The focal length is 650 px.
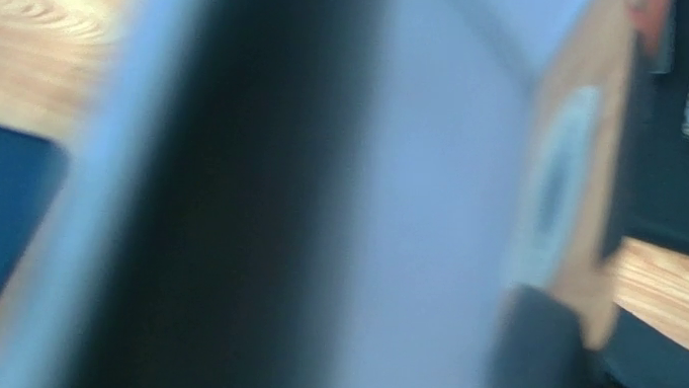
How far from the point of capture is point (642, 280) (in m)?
0.357

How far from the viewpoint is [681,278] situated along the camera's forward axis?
0.351m

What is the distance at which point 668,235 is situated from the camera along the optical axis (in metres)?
0.353

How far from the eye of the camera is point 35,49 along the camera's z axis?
21.94 inches

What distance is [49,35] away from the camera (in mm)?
560

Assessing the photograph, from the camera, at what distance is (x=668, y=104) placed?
38.4 centimetres

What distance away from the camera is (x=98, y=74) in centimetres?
53.0

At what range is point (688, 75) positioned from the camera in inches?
15.21
